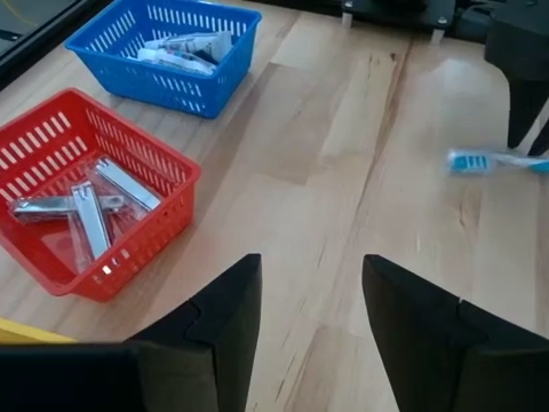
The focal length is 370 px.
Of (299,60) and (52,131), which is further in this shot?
(299,60)

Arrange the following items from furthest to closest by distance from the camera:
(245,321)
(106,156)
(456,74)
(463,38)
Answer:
(463,38) > (456,74) > (106,156) > (245,321)

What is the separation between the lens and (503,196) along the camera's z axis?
11.76 inches

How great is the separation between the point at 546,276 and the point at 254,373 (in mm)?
215

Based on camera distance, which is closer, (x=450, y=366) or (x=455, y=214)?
(x=450, y=366)

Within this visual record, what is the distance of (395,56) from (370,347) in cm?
32.1

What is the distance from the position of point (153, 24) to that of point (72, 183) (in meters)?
0.211

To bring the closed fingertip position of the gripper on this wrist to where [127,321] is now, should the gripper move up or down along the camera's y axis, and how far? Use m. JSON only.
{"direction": "down", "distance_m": 0.057}

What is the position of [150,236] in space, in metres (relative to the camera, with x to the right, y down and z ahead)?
(-0.082, 0.020, 0.246)

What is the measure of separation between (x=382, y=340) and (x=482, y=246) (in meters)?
0.223

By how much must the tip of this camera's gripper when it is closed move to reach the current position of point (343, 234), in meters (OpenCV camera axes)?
(0.041, 0.001, 0.173)

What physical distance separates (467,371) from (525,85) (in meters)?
0.310

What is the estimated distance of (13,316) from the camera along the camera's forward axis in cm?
25.1

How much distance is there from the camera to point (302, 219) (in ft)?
0.955

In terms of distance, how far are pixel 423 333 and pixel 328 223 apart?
21.9 centimetres

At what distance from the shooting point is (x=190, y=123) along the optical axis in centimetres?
35.7

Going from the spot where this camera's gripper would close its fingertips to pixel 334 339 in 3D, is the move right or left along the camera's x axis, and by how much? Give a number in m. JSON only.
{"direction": "right", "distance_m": 0.027}

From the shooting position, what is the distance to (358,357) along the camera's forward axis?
0.755ft

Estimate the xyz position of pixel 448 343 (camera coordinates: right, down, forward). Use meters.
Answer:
(0.029, 0.023, 0.060)

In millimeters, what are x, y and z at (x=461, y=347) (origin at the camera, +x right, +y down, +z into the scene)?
(30, 22, 57)

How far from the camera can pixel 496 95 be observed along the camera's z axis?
1.215 ft

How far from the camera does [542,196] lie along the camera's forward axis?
298 mm

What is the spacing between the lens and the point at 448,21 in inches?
16.10

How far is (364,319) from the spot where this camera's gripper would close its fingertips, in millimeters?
153

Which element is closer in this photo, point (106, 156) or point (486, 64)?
point (106, 156)

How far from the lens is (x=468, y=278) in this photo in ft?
0.849

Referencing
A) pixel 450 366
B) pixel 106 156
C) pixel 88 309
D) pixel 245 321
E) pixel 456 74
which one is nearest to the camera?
pixel 450 366
